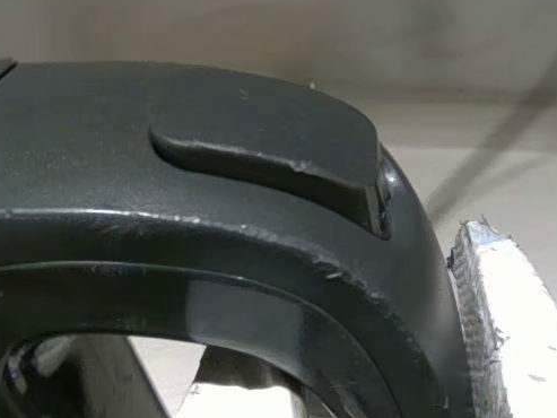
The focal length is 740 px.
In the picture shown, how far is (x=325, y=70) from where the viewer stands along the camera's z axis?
23.50 inches

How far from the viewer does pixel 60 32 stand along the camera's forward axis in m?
0.602

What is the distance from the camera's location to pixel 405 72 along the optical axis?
589 mm

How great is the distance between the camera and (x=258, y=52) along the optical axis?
592 mm

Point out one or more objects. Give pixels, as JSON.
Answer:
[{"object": "handle", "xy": [267, 253]}]

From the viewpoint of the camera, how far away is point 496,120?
60.2 cm

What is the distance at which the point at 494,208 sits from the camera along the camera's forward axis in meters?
0.583

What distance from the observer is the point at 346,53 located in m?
0.587

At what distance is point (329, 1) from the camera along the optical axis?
56.5cm
